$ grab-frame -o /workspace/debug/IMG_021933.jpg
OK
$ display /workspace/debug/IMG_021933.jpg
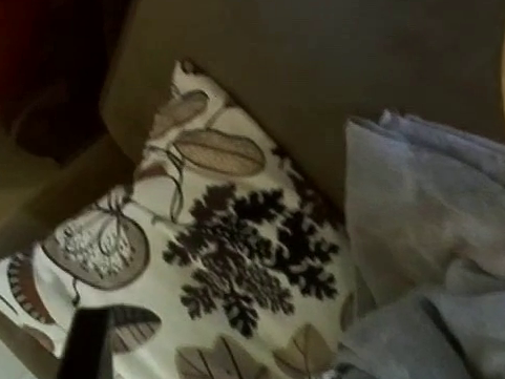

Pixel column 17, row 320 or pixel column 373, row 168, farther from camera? pixel column 17, row 320
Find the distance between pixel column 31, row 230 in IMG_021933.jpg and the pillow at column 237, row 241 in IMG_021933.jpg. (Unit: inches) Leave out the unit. 12.4
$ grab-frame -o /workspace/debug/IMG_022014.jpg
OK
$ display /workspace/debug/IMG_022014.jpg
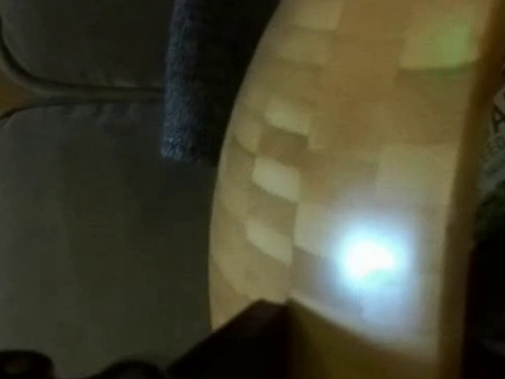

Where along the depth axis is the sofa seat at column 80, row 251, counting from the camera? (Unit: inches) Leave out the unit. 17.9
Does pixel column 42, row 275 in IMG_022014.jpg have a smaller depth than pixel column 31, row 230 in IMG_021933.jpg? Yes.
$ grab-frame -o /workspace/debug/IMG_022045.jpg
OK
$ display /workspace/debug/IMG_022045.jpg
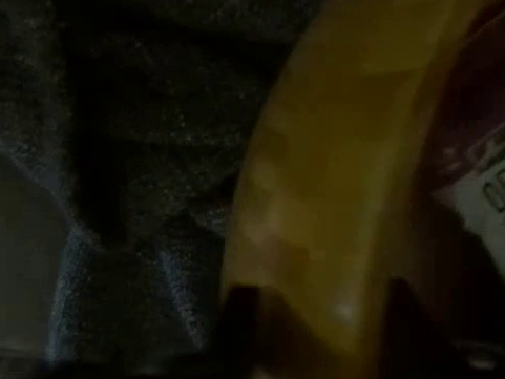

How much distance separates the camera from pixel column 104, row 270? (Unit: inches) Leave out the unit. 15.2
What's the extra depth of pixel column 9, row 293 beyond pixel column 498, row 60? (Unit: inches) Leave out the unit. 8.5
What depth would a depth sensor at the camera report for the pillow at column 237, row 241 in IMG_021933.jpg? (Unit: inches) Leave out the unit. 30.8
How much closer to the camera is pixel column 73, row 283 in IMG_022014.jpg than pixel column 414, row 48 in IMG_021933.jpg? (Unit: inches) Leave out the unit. 6.7
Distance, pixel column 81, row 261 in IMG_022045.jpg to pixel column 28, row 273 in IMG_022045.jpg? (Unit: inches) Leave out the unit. 2.2
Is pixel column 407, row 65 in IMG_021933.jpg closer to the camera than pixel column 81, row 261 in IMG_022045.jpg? No.
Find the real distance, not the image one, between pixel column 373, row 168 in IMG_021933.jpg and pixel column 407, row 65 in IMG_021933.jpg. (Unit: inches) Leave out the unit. 4.3
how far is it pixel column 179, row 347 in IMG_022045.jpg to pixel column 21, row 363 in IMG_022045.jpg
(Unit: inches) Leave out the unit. 4.3
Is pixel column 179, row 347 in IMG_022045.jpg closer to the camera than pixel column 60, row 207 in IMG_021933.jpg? Yes.
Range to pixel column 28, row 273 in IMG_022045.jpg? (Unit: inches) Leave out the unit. 16.7
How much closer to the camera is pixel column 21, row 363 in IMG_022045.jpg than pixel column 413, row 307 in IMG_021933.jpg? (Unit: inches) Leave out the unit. 10.6
